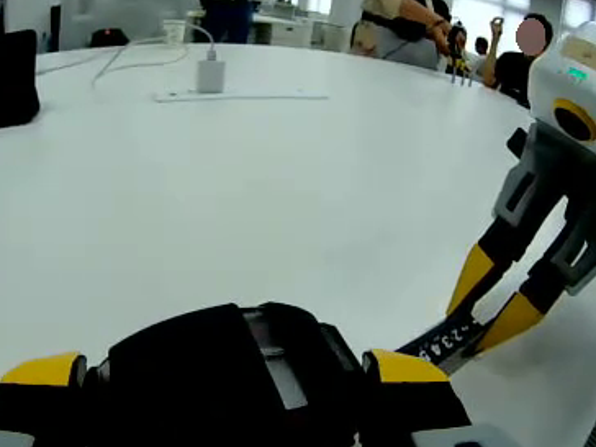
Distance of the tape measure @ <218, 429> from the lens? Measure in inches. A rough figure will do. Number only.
3
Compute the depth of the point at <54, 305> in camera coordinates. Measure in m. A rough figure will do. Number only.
0.16
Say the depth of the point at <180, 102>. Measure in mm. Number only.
467
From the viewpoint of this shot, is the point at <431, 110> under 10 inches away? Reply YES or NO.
NO
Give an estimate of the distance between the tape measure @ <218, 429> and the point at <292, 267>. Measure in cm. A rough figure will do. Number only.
16
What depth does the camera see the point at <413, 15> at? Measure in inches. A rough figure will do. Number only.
50
